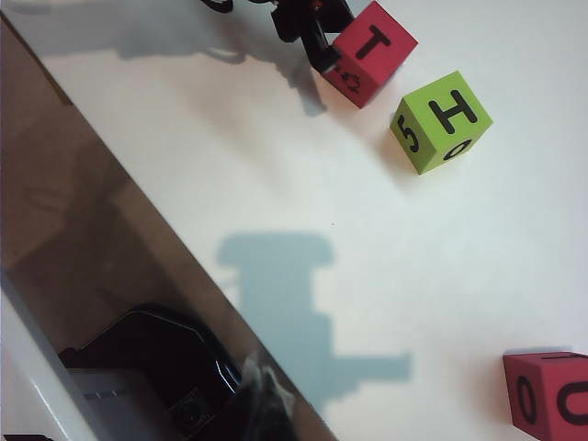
What depth does the camera see point 364,150 at, in inches? Roughly is fine. Digits only. Answer: 14
Is point 8,32 less than 100 inches away from where the picture was taken? Answer: yes
How far back from the lens is point 285,247, in inches? Roughly is fine. Digits only. Answer: 14
Which of the two, point 93,181 or point 522,199, is further from the camera? Answer: point 93,181
What's the camera's distance to point 516,234, in inches? Roughly is fine. Digits only. Answer: 14
How far away does point 253,110 sit from the point where this was shot, in inches? Roughly is fine. Digits only. Answer: 15
